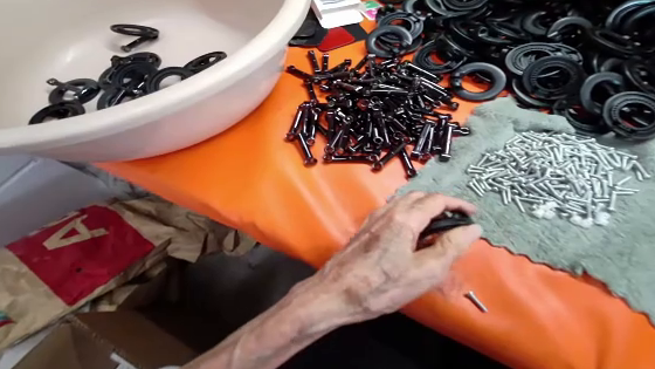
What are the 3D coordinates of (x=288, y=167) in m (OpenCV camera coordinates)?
(-0.038, -0.023, 0.368)

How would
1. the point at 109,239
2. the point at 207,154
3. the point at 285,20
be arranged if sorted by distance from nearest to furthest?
the point at 285,20 → the point at 207,154 → the point at 109,239

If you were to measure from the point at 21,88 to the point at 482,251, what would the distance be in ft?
1.912

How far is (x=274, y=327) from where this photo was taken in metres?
0.233

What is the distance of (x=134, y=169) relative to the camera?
0.390m

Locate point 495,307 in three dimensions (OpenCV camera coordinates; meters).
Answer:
(0.122, 0.112, 0.300)

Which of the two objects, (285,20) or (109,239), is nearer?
(285,20)

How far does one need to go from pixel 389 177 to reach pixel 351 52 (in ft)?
0.730

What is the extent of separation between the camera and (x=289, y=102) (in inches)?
15.64

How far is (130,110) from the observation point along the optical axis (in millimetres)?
234

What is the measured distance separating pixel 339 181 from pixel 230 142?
0.127m

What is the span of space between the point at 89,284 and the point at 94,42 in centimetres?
49.7

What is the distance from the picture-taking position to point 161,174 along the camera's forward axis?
0.384m

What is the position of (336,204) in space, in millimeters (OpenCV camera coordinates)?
(9, 21, 345)

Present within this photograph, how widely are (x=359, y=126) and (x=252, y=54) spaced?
0.147 metres

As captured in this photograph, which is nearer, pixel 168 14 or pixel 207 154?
pixel 207 154

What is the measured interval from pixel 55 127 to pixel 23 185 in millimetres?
595

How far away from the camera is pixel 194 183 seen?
373 mm

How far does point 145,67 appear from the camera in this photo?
1.378 ft

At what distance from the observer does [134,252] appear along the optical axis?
0.705 meters

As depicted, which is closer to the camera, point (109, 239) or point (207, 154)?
point (207, 154)

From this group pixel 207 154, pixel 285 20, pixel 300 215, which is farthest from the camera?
pixel 207 154

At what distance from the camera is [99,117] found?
233mm
